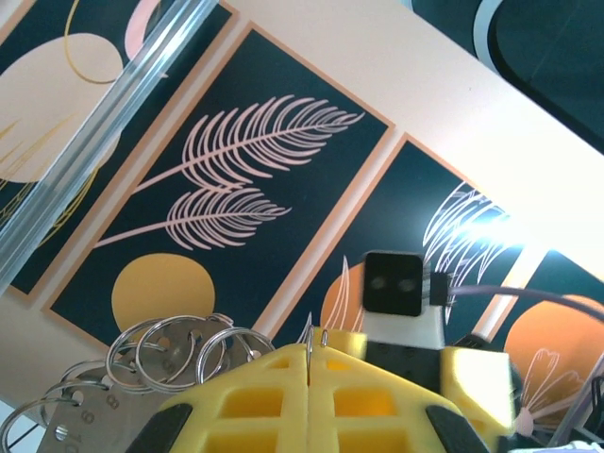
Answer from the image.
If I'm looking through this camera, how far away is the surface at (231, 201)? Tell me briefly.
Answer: Around 66.8 cm.
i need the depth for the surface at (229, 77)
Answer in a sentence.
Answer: That's 66.9 cm.
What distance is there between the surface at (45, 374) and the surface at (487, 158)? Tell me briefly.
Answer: Best guess: 88.4 cm.
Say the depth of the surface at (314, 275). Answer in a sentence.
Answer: I'd estimate 67.9 cm.
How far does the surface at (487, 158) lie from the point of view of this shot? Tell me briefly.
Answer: 70.8 cm or so.
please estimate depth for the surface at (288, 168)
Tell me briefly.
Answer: 67.7 cm from the camera.
